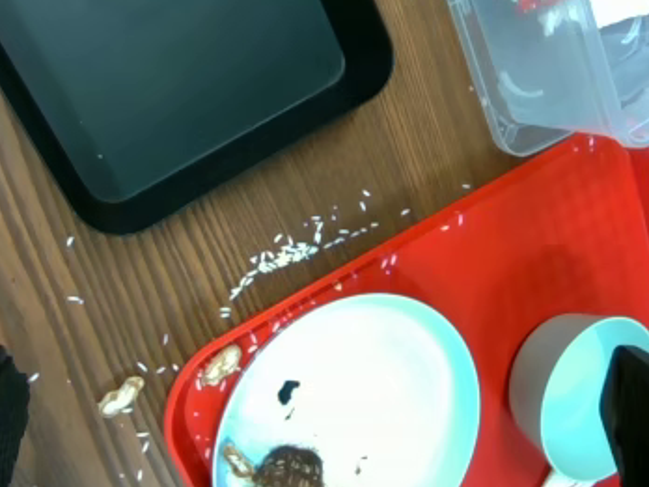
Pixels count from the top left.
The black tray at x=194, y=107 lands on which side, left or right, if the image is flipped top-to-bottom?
Left
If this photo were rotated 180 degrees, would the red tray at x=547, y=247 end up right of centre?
No
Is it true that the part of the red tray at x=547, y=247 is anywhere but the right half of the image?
No
